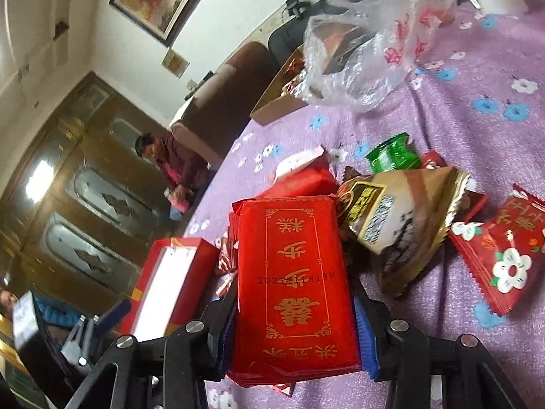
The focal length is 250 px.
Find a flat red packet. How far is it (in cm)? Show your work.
Location: (292, 280)
Edges: (237, 295), (347, 281)
Size in the image = sqrt((347 - 237)^2 + (295 - 281)^2) = 111 px
Real size ≈ 4.6 cm
Distance from the camera = focal length * real size / size in the image = 250 * 4.6 / 111 = 10.4 cm
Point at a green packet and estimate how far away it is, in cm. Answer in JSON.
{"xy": [393, 154], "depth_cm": 17.0}
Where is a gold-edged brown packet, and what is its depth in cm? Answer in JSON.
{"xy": [405, 220], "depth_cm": 11.1}
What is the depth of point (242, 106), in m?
1.458
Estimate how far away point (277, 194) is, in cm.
23.1
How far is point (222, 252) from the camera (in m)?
0.280
